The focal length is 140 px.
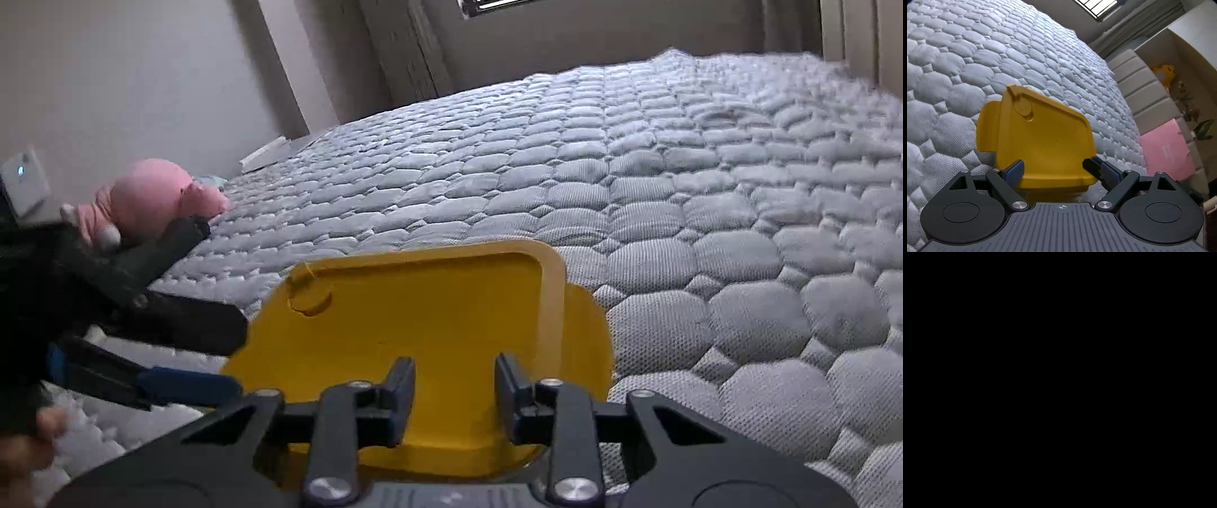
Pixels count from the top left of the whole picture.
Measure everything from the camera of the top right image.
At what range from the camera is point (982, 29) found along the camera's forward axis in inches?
12.58

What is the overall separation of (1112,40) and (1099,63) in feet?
3.425

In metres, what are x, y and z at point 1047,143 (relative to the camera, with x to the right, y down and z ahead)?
(-0.021, 0.022, 0.203)

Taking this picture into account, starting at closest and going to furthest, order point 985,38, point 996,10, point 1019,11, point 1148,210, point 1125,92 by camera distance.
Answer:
point 1148,210
point 985,38
point 996,10
point 1019,11
point 1125,92

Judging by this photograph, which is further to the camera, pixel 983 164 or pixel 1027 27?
pixel 1027 27

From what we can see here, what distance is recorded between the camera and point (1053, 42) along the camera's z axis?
24.50 inches

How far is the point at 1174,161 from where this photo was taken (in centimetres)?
54.0

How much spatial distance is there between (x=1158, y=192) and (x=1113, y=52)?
2.269 metres

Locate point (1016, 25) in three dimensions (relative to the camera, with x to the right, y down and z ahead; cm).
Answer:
(-18.9, -43.2, 47.7)

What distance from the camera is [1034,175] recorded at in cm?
15.2

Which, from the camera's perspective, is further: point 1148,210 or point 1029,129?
point 1029,129

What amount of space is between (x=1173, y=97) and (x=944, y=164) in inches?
70.62

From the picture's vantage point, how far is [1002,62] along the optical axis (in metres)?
0.311

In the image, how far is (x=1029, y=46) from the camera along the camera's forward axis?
1.464ft

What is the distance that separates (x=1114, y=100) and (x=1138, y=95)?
385mm

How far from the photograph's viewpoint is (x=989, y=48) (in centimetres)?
30.5

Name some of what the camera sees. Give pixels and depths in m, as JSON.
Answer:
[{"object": "yellow plastic container lid", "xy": [1042, 140], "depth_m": 0.200}, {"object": "pink flat box", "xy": [1167, 153], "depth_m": 0.594}, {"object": "grey quilted bed cover", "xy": [965, 58], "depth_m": 0.238}, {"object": "beige padded headboard", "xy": [1145, 93], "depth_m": 0.968}]

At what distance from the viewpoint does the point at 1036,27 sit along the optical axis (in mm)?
593
